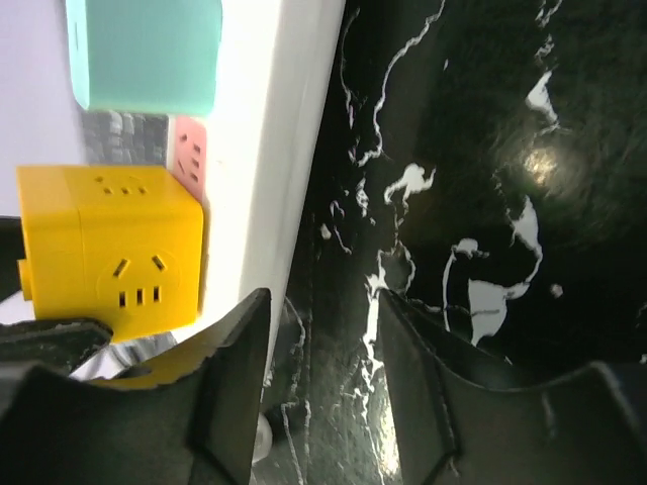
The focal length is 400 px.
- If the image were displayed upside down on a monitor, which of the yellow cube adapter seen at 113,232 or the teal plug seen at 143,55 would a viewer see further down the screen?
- the teal plug
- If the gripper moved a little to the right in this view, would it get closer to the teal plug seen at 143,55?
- no
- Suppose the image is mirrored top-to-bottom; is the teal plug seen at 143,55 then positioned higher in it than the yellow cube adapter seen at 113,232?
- no
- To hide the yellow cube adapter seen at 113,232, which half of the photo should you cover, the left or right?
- left
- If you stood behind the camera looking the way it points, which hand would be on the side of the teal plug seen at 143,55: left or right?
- left
